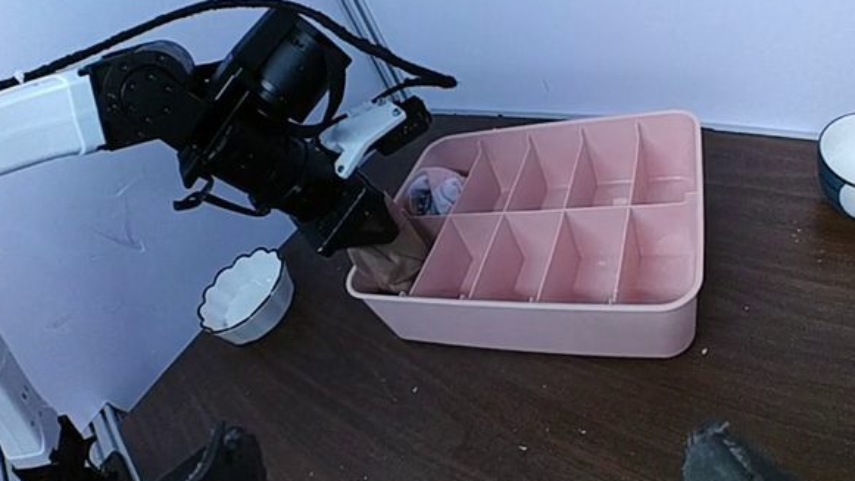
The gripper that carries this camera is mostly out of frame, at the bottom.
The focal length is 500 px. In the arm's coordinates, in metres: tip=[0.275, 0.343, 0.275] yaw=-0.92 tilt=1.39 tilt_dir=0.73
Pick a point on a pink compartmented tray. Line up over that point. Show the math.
Pink compartmented tray: at (568, 249)
Going straight down, the gripper lands: below the picture
Gap right in the picture: about 0.011 m
Gap up in the picture: about 0.283 m
Picture right, in the arm's axes = (cos(yaw), sin(yaw)) = (cos(-0.92), sin(-0.92)) = (0.606, -0.796)
Picture up, in the arm's axes = (-sin(yaw), cos(yaw)) = (0.796, 0.606)
Move = gap right * picture right + gap up * picture up = 0.011 * (0.606, -0.796) + 0.283 * (0.796, 0.606) = (0.232, 0.163) m
Goal = tip + move = (0.275, 0.343) + (0.232, 0.163) = (0.507, 0.506) m
Distance to move = sqrt(0.232^2 + 0.163^2) = 0.284 m
Already lined up (within 0.02 m)? 0.284 >= 0.02, so no
